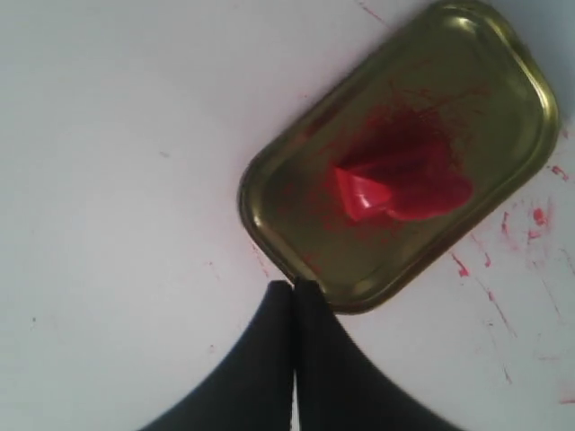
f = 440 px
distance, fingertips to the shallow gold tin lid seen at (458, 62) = 133 mm
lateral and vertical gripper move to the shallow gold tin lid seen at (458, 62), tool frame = 71 mm right, then 58 mm up
